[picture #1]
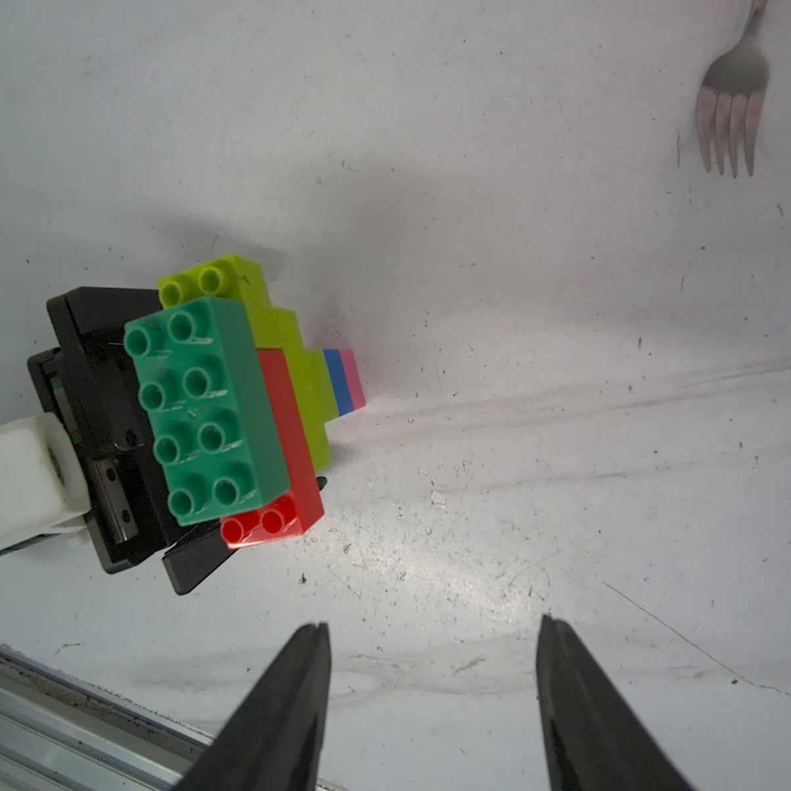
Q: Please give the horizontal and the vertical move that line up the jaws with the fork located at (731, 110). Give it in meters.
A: Right by 0.138 m, then up by 0.107 m.
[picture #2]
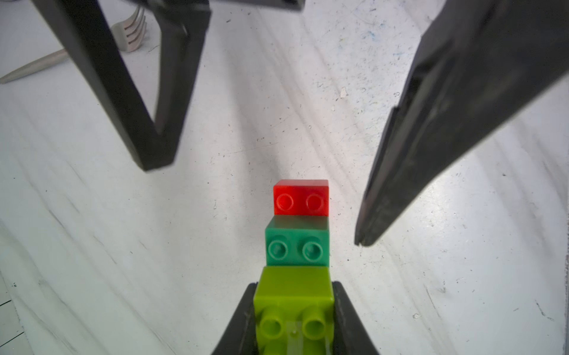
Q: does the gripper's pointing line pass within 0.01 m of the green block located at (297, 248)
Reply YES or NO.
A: NO.
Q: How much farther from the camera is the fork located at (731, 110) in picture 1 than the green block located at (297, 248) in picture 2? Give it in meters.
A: 0.120 m.
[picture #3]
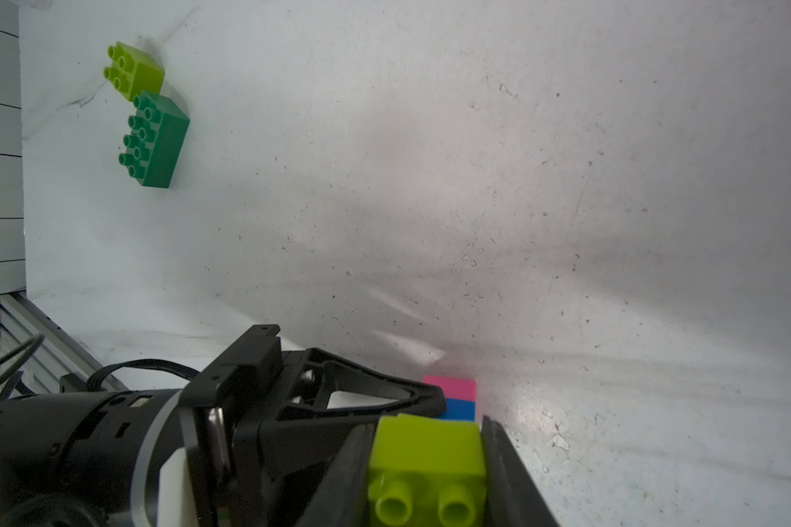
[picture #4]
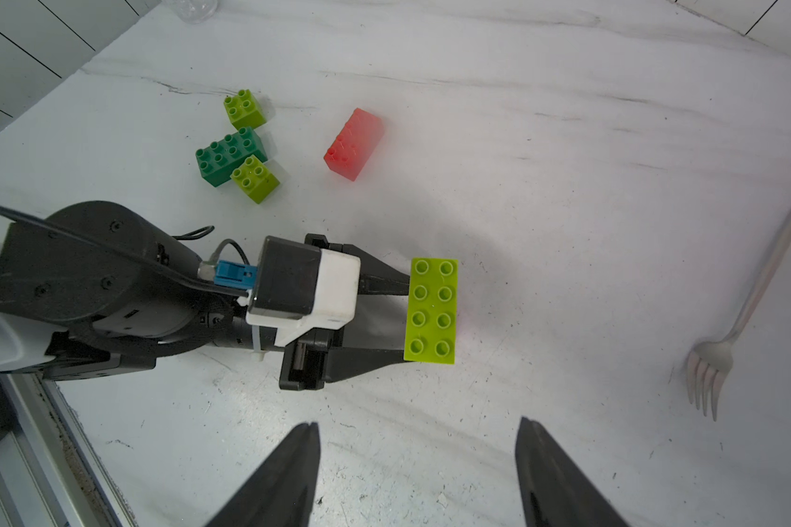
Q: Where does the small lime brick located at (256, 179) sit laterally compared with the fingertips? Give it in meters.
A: Left by 0.164 m.
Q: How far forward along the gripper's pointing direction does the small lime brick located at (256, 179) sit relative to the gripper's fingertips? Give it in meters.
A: 0.257 m.
